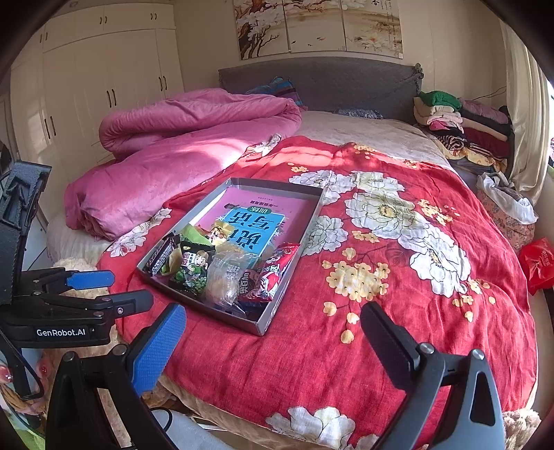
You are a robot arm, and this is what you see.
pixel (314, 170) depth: 56 centimetres
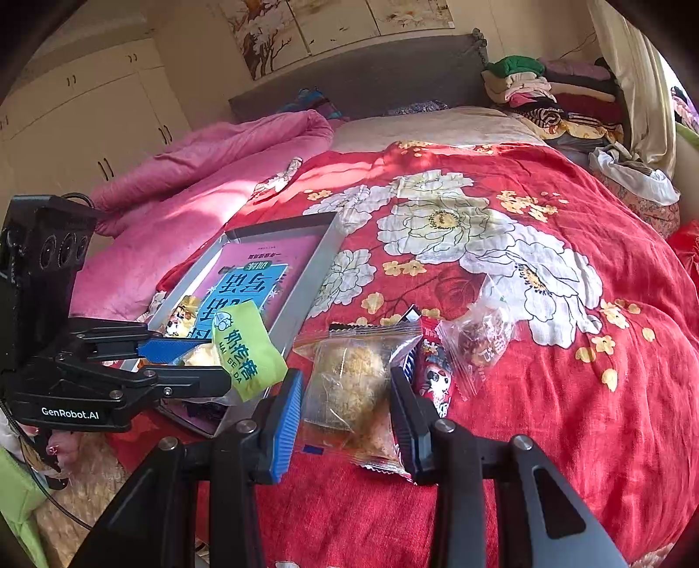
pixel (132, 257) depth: 39 centimetres
